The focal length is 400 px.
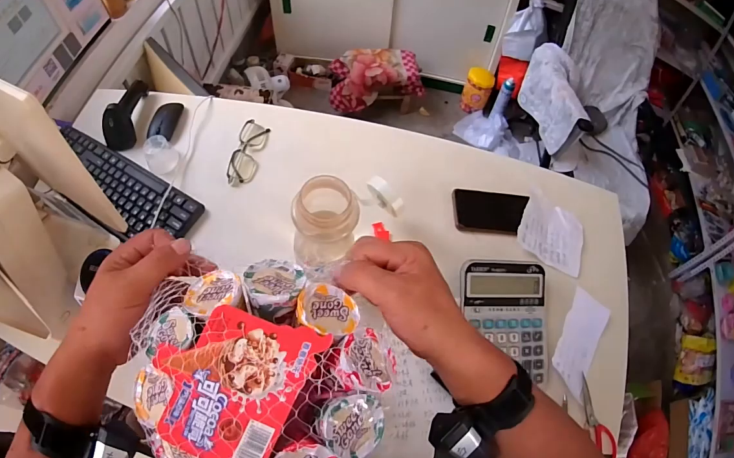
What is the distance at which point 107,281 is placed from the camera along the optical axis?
0.265 m

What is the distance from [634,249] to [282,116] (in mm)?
1978

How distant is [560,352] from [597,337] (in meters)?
0.094

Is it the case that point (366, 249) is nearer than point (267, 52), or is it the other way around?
point (366, 249)

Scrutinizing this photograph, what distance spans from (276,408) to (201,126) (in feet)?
2.044

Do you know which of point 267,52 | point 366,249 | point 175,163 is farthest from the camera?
point 267,52

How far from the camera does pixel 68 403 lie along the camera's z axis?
0.225m

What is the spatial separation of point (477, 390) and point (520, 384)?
39mm

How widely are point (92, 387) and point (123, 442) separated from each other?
2.09 inches

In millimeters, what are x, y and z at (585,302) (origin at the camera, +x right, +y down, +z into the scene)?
(394, 121, 622)

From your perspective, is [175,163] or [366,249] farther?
[175,163]

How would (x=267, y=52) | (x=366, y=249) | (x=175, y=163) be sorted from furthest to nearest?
(x=267, y=52) → (x=175, y=163) → (x=366, y=249)

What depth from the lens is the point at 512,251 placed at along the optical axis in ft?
2.075

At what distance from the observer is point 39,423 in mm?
207

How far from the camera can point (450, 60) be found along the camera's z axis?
6.776 ft

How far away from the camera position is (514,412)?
0.293m

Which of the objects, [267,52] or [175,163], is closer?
[175,163]

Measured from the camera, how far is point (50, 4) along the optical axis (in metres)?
0.663

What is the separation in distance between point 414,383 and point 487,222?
11.47 inches

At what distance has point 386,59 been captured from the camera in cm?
186.0

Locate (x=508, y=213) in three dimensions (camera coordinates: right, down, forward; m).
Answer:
(0.249, -0.027, 0.665)

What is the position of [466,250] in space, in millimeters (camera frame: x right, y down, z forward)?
(160, 33, 628)

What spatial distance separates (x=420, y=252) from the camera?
0.317 meters
